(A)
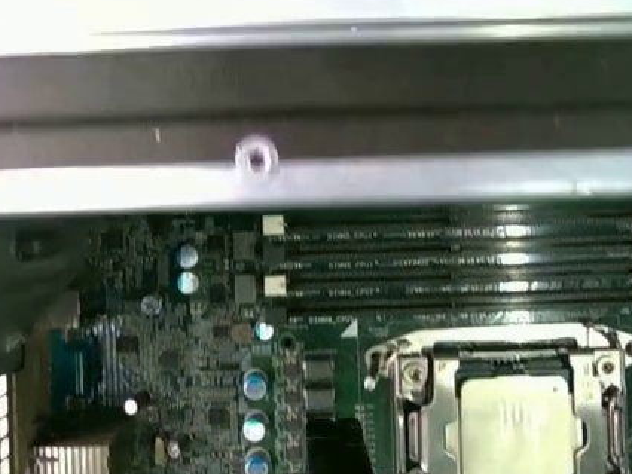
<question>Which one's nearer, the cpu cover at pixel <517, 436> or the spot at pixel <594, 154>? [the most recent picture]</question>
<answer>spot at pixel <594, 154></answer>
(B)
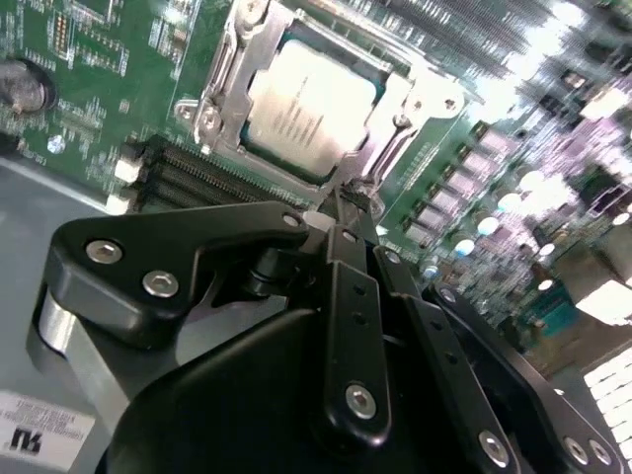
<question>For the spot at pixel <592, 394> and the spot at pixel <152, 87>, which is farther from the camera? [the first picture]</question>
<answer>spot at pixel <592, 394></answer>
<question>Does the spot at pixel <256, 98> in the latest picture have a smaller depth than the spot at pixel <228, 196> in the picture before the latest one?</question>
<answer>no</answer>
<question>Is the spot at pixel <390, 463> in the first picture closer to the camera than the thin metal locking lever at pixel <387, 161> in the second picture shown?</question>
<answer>no</answer>
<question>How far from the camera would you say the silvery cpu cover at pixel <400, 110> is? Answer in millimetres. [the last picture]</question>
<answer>151</answer>
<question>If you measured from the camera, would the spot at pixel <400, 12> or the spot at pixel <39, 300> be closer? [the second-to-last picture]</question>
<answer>spot at pixel <400, 12></answer>
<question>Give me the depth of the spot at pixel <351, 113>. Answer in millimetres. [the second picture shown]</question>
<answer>152</answer>
